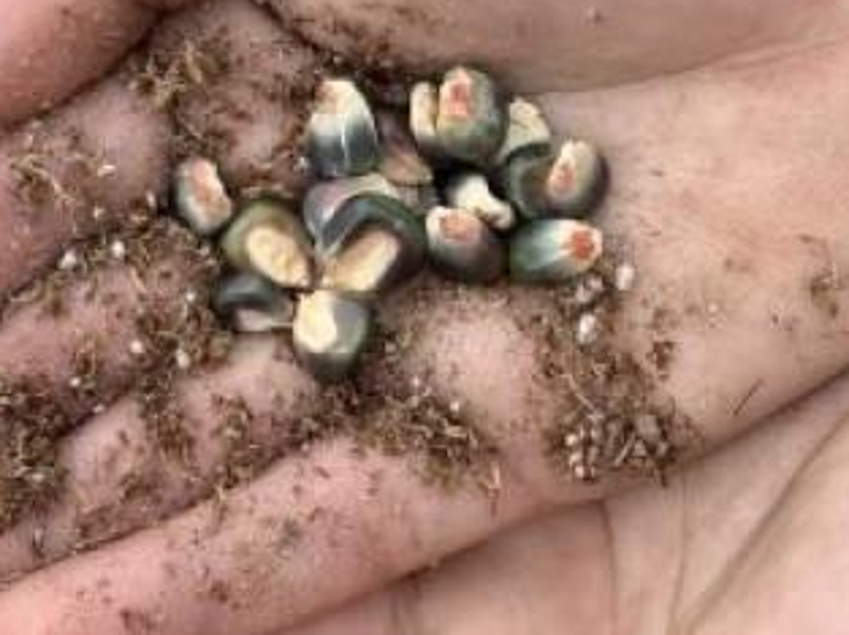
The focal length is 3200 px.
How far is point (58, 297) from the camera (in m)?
0.356
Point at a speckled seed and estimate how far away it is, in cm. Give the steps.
Pixel: (370, 245)
Edge pixels: (324, 270), (419, 221)
Apparent size = √((419 - 324)² + (270 - 221)²) = 107 px
Real size ≈ 1.2 cm
Depth = focal length · real size / apparent size = 3200 · 1.2 / 107 = 35.9 cm
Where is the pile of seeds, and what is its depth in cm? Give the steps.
Pixel: (394, 210)
Edge pixels: (226, 259), (600, 156)
Apparent size = √((600 - 226)² + (259 - 156)²) = 388 px
Real size ≈ 4.3 cm
Depth = focal length · real size / apparent size = 3200 · 4.3 / 388 = 35.5 cm
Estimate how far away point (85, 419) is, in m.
0.357
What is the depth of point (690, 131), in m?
0.362
